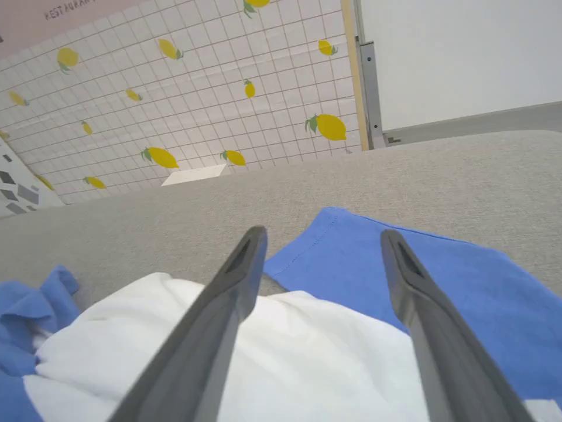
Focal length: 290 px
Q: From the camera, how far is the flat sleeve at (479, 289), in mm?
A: The distance from the camera to the flat sleeve at (479, 289) is 177 mm.
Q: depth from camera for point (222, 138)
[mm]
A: Point (222, 138) has a depth from the camera of 956 mm.
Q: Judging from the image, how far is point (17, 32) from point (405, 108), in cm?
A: Point (17, 32) and point (405, 108) are 119.2 cm apart.
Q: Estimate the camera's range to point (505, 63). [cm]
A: The range from the camera to point (505, 63) is 80.6 cm.
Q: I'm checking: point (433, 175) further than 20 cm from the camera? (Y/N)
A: Y
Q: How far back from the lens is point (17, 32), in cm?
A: From the lens, point (17, 32) is about 84.6 cm away.
